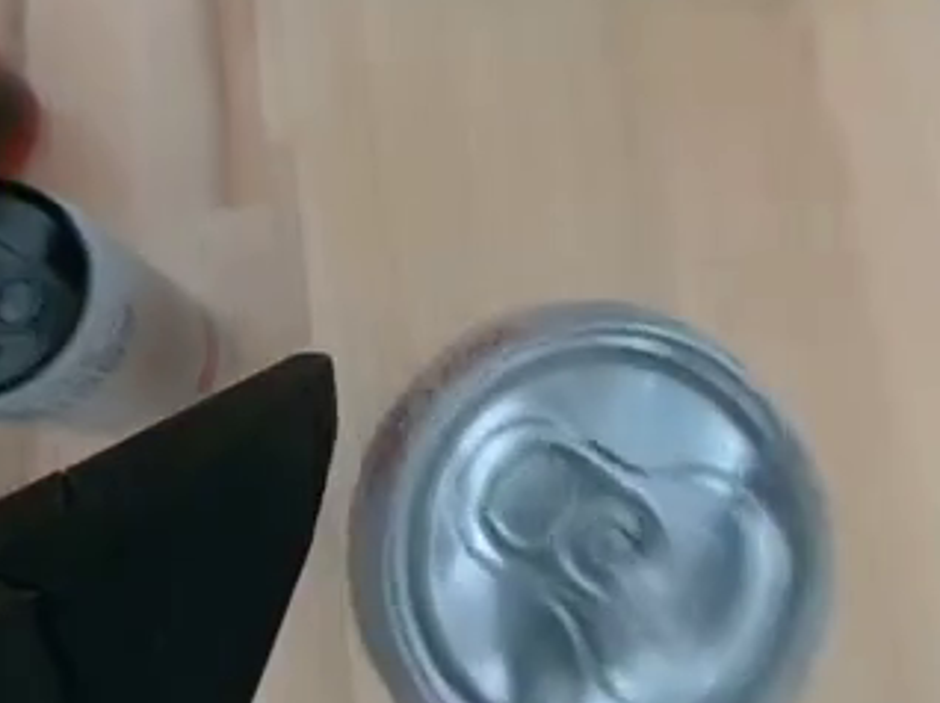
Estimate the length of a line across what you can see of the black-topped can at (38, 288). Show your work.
Real span ≈ 5.1 cm
Opposite edges: (13, 416), (56, 202)
Span in pixels = √((56 - 13)² + (416 - 202)²) = 218 px
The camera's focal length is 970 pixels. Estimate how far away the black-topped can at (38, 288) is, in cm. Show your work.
Depth = focal length × real span / span in pixels = 970 × 5.1 / 218 = 22.7 cm
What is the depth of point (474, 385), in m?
0.12
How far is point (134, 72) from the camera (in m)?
0.40
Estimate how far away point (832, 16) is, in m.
0.28
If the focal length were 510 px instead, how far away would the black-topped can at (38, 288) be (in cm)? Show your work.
Depth = focal length × real span / span in pixels = 510 × 5.1 / 218 = 11.9 cm
